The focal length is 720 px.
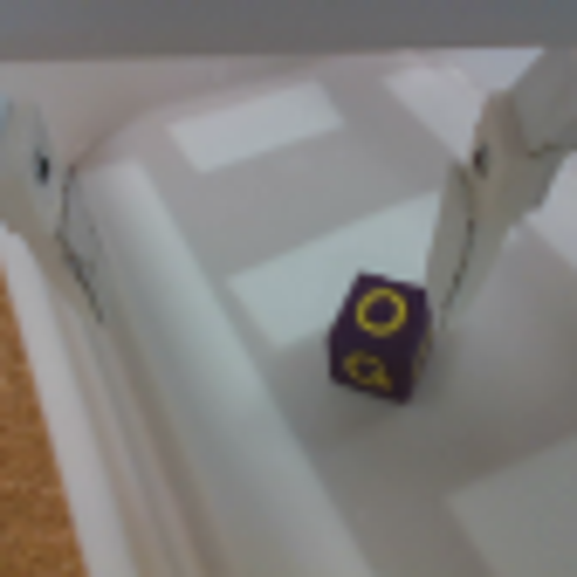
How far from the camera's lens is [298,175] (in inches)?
15.54

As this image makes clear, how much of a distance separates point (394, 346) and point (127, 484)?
0.390ft

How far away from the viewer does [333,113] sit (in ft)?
1.405

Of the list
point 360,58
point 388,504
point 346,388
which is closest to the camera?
point 388,504

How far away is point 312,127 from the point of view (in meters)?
0.421

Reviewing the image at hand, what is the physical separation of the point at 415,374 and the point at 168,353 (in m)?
0.110

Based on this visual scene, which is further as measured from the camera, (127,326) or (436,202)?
(436,202)

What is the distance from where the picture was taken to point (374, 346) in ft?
0.921

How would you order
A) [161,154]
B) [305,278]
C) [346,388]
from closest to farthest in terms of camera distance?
[346,388] → [305,278] → [161,154]

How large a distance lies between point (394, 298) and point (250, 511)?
10.1 cm

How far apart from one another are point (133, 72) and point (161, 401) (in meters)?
0.210

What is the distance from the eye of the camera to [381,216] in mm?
371

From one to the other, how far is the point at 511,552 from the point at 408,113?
0.257 m

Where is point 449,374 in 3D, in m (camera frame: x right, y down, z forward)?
(0.066, 0.037, 0.310)

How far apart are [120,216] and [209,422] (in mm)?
135

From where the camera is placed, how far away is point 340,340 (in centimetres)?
28.3

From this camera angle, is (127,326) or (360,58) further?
(360,58)

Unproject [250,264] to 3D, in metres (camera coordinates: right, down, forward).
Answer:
(-0.022, -0.012, 0.356)

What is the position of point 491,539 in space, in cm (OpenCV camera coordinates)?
(7.1, 9.1, 26.5)

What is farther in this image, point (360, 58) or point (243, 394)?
point (360, 58)

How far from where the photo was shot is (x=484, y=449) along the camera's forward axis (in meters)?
0.288

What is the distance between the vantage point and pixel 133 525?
0.642ft

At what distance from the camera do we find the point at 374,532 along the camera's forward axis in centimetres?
26.9
